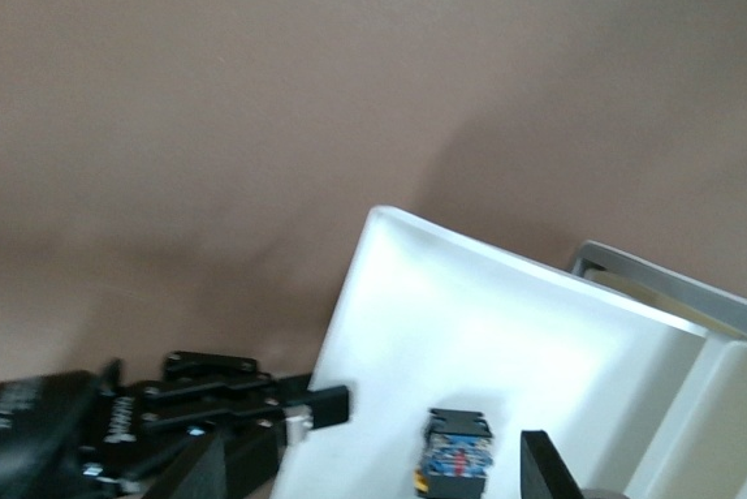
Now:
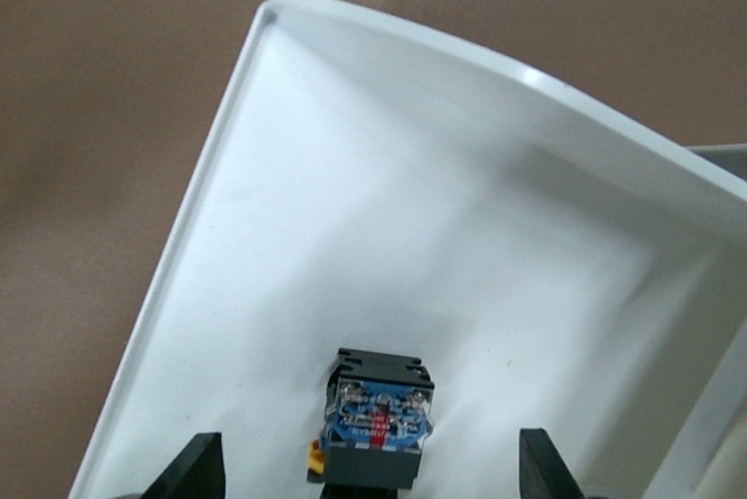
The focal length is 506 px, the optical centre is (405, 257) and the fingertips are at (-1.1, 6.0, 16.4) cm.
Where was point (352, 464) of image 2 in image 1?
[443, 485]
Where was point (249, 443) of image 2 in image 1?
[374, 470]
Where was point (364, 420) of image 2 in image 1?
[450, 458]
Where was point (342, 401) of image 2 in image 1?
[435, 447]
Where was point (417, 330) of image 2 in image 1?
[478, 396]
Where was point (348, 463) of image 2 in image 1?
[441, 484]
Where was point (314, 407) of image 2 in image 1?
[413, 447]
